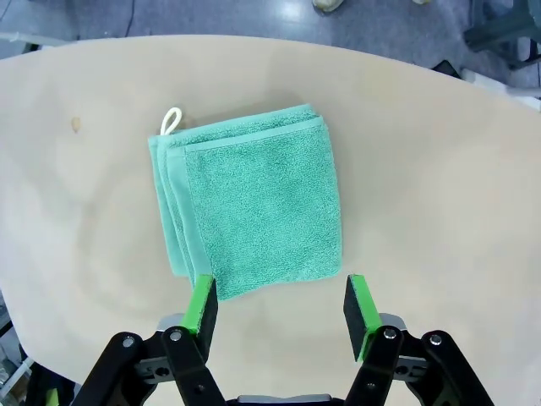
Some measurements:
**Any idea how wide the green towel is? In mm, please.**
The green towel measures 183 mm across.

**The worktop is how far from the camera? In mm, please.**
Looking through the camera, the worktop is about 293 mm away.

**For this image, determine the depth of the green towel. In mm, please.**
The camera is separated from the green towel by 297 mm.

